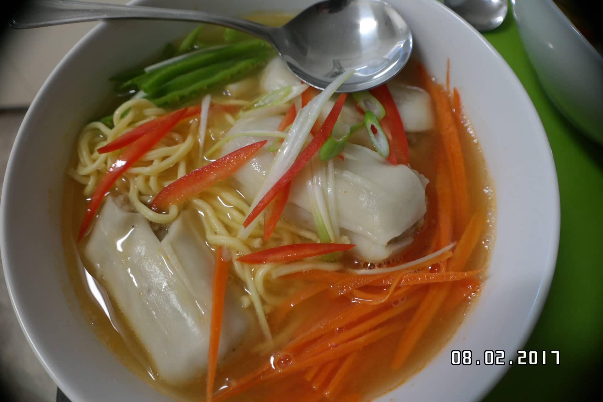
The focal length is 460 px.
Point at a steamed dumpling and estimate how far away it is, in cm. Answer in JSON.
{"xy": [355, 188], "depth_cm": 13.1}
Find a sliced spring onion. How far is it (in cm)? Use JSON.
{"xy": [294, 144], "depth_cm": 13.1}
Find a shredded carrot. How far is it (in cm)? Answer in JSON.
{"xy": [450, 148], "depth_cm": 15.0}
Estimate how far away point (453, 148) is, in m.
0.149
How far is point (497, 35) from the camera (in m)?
0.167
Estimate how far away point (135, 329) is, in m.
0.132
